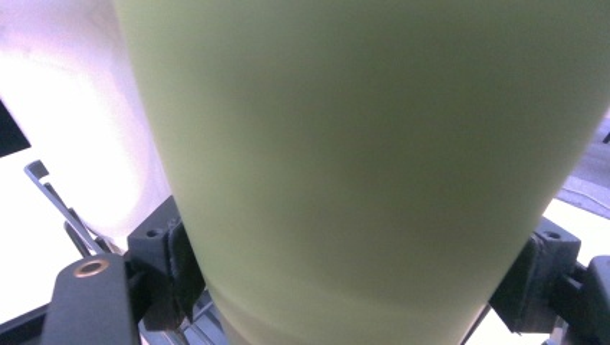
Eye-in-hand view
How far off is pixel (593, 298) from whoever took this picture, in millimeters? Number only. 61
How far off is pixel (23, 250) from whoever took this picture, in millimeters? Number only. 245
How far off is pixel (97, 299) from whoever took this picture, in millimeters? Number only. 55
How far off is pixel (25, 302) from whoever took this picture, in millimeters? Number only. 212
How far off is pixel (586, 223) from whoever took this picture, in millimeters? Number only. 280
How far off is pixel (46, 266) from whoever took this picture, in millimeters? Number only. 233
